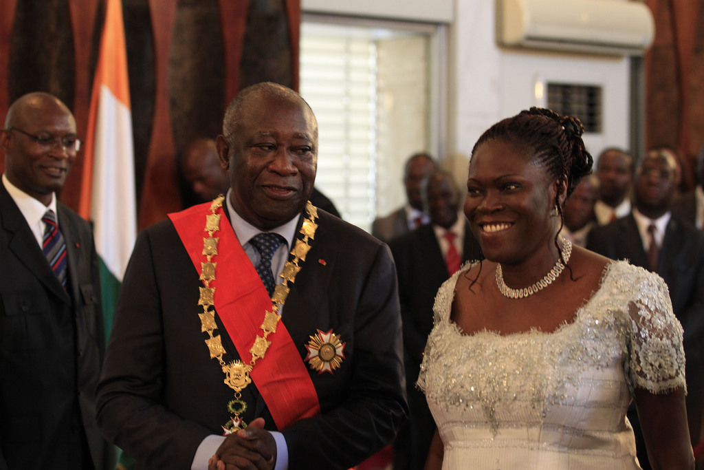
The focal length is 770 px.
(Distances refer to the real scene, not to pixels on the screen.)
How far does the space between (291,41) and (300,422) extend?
3.69m

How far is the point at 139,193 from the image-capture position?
4621 millimetres

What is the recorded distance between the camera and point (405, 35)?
5.90m

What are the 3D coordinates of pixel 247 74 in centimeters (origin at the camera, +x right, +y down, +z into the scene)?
(-68, -105, 502)

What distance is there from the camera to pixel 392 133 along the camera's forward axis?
6.07 metres

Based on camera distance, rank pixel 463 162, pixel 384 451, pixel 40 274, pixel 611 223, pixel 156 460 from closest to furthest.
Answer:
pixel 156 460 → pixel 40 274 → pixel 611 223 → pixel 384 451 → pixel 463 162

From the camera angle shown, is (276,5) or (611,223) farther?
(276,5)

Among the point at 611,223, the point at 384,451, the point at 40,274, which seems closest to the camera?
the point at 40,274

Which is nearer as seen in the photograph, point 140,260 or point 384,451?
point 140,260

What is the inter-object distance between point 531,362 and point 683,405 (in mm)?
355

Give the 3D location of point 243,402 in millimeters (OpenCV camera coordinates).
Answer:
(-259, 398, 1817)

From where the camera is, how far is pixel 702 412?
151 inches

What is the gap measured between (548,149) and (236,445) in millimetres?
998

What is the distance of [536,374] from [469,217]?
1.33 feet

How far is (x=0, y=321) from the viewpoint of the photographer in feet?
9.11

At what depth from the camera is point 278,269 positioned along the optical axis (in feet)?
6.45

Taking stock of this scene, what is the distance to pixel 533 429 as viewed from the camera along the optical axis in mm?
1797

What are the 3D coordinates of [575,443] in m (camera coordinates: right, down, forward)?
(0.52, 0.49, 1.78)

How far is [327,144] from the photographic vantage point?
235 inches

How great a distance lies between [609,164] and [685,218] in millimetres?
603

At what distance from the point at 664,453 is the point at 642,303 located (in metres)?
0.34

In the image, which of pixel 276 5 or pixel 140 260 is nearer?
pixel 140 260

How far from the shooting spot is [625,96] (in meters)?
6.48
